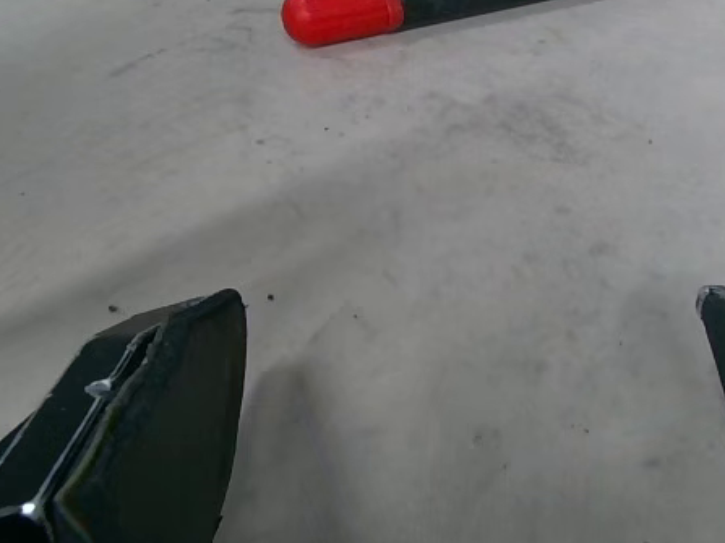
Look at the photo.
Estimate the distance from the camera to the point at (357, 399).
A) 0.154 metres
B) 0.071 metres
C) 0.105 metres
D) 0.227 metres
C

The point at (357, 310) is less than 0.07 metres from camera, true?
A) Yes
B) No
B

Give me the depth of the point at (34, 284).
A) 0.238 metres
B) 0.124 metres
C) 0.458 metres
B

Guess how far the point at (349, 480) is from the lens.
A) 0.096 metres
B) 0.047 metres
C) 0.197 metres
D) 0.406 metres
A

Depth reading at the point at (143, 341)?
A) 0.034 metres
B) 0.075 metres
B

